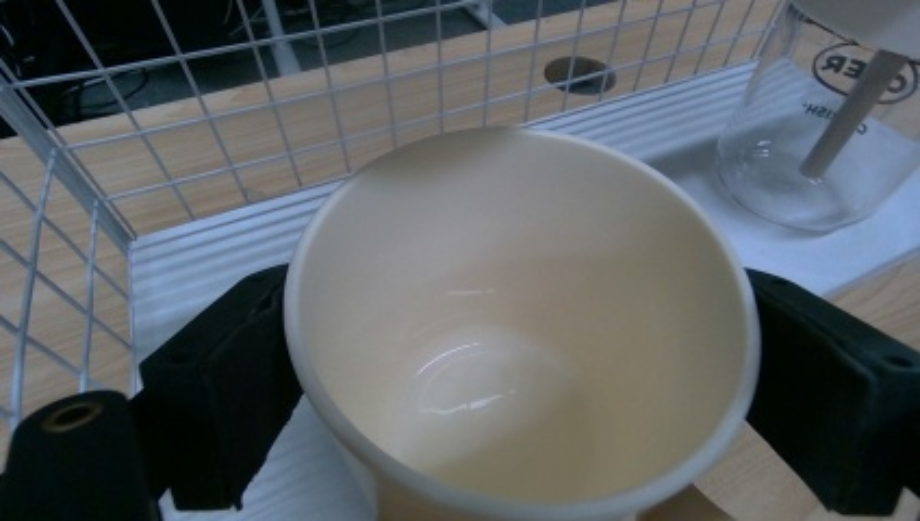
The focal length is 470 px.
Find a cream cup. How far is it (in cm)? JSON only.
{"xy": [519, 326], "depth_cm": 13.7}
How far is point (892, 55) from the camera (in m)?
0.14
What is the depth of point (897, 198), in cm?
22.8
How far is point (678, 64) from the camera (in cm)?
33.3
